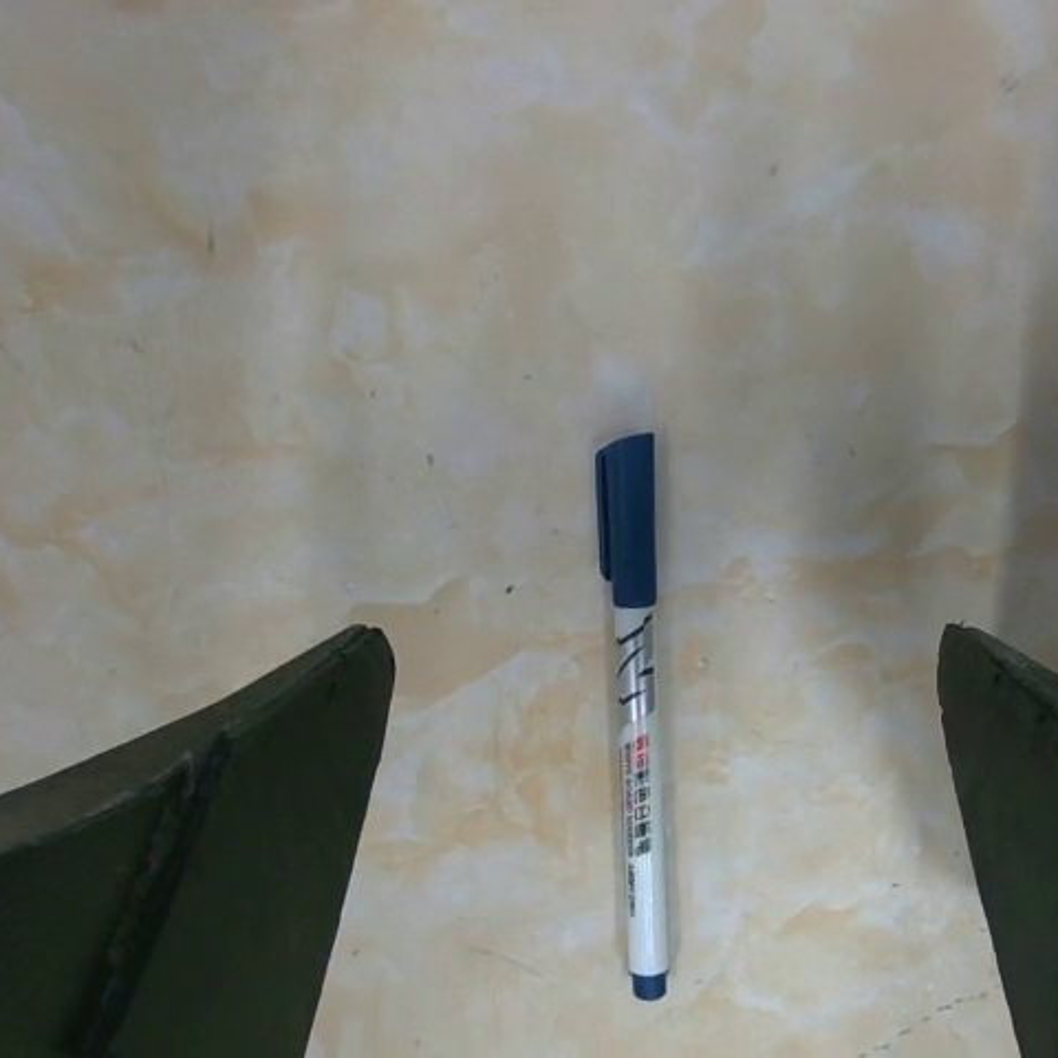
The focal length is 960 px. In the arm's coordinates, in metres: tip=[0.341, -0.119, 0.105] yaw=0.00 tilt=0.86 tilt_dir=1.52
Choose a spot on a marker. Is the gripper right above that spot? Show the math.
Marker: pixel (622, 461)
Where the gripper would land: (643, 606)
Error right in the image ≈ -0.005 m
Error up in the image ≈ 0.034 m
Image right, in the arm's axes = (cos(yaw), sin(yaw)) = (cos(0.00), sin(0.00)) = (1.000, 0.000)
Image up, in the arm's axes = (-sin(yaw), cos(yaw)) = (0.000, 1.000)
Move = error right × image right + error up × image up = -0.005 × (1.000, 0.000) + 0.034 × (0.000, 1.000) = (-0.005, 0.034) m
Target = tip + move = (0.341, -0.119) + (-0.005, 0.034) = (0.336, -0.085) m
Length of the move = √((-0.005)² + 0.034²) = 0.034 m
Lined up (within 0.02 m)? 0.034 ≥ 0.02, so no
